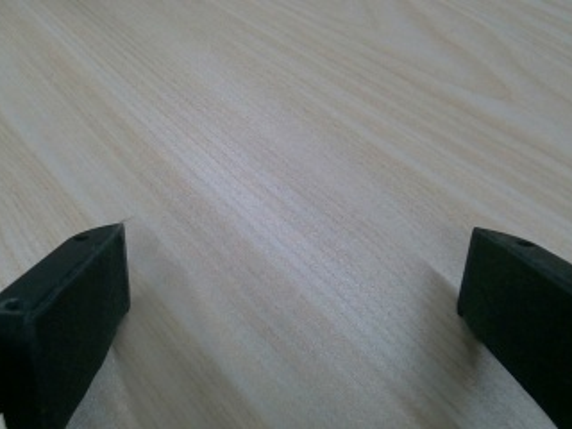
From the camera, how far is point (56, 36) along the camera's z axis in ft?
0.471

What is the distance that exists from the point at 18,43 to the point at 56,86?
0.031 m

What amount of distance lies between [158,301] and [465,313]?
78 millimetres

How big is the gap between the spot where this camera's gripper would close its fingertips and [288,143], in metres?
0.032

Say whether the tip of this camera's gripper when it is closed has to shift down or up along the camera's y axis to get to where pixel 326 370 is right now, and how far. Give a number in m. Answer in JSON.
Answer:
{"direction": "down", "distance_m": 0.031}

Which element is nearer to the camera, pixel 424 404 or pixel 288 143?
pixel 424 404

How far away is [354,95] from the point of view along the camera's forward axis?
138 mm

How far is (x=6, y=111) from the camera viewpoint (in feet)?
0.409

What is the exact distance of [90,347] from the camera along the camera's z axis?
67mm

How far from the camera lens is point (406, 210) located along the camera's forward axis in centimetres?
11.7

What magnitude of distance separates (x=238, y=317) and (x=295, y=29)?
11.4cm

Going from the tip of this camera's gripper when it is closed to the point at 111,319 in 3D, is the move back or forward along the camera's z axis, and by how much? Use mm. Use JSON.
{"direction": "back", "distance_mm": 35}

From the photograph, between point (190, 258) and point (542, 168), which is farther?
point (542, 168)

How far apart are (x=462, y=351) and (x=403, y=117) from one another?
7.6cm

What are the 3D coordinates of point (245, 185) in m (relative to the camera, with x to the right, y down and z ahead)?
(-0.012, -0.009, 0.117)

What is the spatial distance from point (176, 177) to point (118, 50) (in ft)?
0.209

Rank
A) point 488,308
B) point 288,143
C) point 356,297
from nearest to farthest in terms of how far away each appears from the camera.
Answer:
point 488,308
point 356,297
point 288,143

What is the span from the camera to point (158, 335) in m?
0.095

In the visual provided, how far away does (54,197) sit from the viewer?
0.110 meters

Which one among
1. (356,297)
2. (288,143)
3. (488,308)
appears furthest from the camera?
(288,143)

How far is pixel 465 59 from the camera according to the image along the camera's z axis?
0.492ft

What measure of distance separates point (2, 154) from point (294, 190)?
93mm

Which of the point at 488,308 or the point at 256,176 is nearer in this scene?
the point at 488,308

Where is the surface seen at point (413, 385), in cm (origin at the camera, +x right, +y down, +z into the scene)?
(3.0, 4.0, 9.4)

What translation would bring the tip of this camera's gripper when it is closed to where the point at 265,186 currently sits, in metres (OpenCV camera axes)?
(-0.006, -0.015, 0.005)

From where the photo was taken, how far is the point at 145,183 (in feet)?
0.377

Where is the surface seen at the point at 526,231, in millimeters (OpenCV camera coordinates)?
(69, 5, 117)
